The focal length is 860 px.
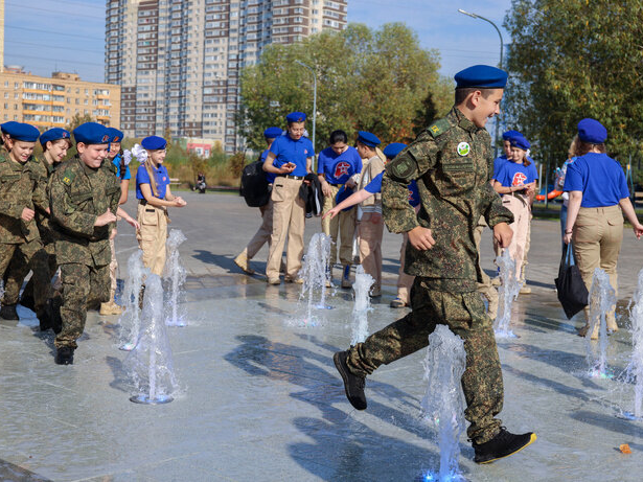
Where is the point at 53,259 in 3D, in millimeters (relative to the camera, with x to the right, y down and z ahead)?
(-2534, 178, 8053)

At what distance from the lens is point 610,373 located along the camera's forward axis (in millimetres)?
6773

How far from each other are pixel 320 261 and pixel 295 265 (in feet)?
4.93

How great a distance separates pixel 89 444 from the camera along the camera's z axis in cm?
459

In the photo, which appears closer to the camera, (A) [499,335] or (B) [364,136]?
(A) [499,335]

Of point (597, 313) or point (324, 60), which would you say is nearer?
point (597, 313)

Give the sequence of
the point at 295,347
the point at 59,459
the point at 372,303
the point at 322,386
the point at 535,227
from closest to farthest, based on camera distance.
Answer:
1. the point at 59,459
2. the point at 322,386
3. the point at 295,347
4. the point at 372,303
5. the point at 535,227

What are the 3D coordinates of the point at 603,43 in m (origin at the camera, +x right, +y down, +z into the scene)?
(9.49, -6.65, 29.10)

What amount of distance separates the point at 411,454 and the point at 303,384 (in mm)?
1621

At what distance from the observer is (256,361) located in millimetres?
6817

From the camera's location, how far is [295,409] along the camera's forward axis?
5.43m

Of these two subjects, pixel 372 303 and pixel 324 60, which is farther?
pixel 324 60

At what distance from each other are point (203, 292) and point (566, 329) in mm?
4373

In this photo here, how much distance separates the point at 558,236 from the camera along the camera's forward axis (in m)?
24.3

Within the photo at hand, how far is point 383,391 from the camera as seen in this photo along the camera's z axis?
5.97m

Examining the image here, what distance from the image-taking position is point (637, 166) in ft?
205

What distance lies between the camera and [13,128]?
787cm

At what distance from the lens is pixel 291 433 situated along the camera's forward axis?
16.1ft

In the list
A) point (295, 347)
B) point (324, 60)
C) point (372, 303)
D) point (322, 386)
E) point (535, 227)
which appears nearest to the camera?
point (322, 386)

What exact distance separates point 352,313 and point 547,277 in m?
5.57

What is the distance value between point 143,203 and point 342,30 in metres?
62.8

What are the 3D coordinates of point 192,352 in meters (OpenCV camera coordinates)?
(-1.06, 0.93, 7.07)

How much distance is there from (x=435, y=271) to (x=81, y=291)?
10.3 ft
